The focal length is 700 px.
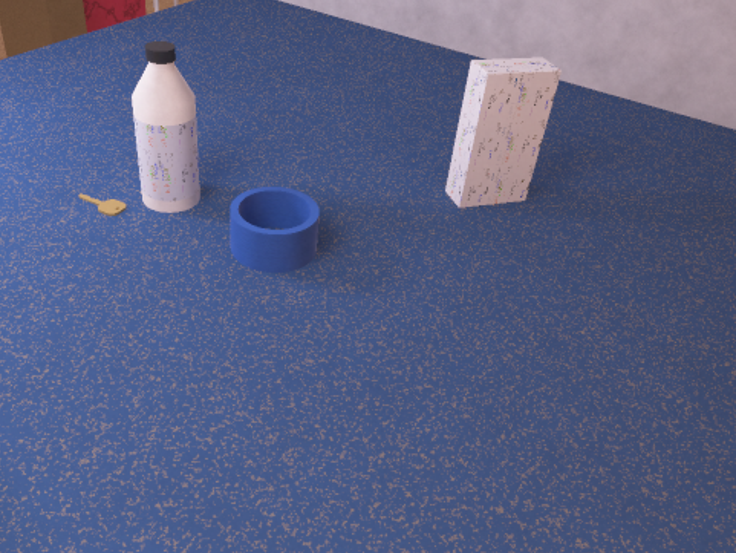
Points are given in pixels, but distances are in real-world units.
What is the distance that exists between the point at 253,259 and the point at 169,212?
14.2 cm

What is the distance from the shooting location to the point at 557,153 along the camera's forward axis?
3.314ft

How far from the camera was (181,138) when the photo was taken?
2.432ft

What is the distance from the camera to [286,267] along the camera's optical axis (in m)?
0.72

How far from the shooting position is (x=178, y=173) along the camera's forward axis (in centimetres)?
76.3

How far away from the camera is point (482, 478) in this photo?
54.5 centimetres

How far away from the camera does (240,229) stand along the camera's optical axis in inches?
27.62

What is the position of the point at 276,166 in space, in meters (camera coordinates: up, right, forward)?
(0.142, -0.119, 0.898)

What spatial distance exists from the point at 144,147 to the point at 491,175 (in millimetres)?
403

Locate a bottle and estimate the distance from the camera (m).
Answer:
[166,134], 0.730 m

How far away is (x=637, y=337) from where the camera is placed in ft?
2.30

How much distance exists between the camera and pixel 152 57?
0.70 meters

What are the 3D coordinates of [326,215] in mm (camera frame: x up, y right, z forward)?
(72, -49, 819)

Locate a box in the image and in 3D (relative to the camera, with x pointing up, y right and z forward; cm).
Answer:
(501,129), at (17.0, 15.2, 81.0)
